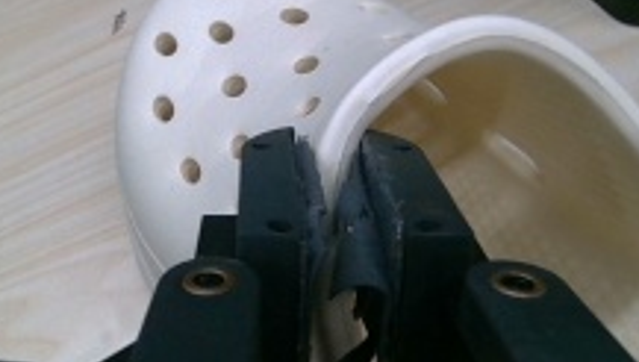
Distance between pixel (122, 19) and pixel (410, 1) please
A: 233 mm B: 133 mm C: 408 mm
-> B
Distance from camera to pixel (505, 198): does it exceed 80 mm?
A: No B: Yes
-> B
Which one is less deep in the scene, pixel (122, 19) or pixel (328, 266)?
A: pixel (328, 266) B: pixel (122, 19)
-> A
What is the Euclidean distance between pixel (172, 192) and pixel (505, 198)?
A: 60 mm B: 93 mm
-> B
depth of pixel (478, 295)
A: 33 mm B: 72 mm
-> B
